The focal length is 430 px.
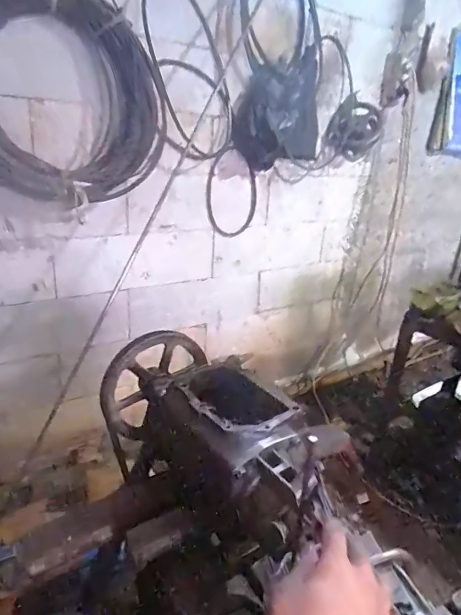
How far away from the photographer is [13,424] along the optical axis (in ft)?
4.872

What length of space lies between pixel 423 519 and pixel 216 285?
1162mm

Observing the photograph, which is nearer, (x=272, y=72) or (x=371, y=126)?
(x=272, y=72)

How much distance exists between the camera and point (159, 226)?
1.496 metres

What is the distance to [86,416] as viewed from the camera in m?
1.630

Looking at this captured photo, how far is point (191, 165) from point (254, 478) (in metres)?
1.151

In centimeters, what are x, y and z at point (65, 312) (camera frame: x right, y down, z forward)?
(-56.2, 1.8, 145.2)

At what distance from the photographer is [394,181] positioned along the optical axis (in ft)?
6.567

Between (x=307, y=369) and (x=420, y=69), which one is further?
(x=307, y=369)

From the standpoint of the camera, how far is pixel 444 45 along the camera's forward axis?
1815 millimetres

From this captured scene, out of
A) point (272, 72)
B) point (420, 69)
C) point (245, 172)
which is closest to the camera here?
point (272, 72)

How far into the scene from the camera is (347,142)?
1736mm

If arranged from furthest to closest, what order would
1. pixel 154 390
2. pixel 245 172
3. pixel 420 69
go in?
pixel 420 69 > pixel 245 172 > pixel 154 390

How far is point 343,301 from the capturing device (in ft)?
6.845

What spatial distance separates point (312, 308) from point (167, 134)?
1.094m

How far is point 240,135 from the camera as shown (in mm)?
1484

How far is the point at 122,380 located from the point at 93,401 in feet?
2.811

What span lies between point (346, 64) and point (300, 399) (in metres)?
1.511

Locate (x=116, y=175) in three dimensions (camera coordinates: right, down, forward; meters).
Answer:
(-0.329, -0.383, 1.234)

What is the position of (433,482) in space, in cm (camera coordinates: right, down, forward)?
(76.2, 65.6, 159.9)

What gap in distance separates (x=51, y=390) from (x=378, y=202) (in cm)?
161.9

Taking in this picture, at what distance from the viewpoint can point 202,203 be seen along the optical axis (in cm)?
153.9

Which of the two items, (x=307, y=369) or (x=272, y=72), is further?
(x=307, y=369)
